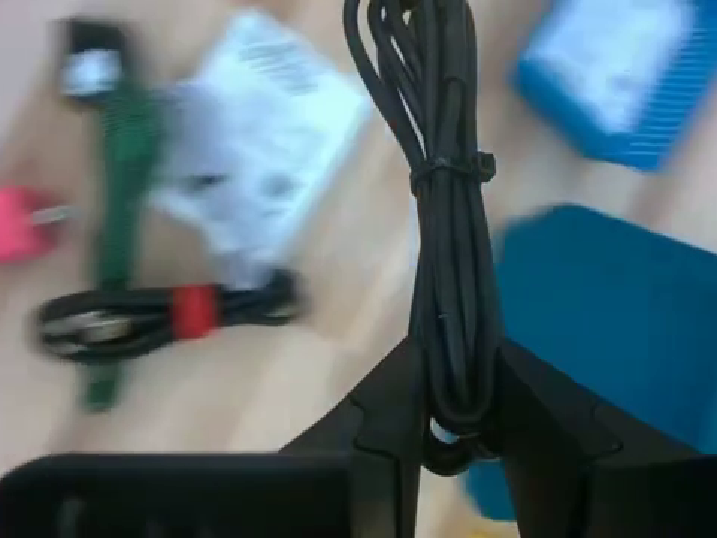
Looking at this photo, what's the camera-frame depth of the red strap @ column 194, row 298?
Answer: 24.5 centimetres
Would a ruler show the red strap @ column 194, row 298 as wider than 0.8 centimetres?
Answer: yes
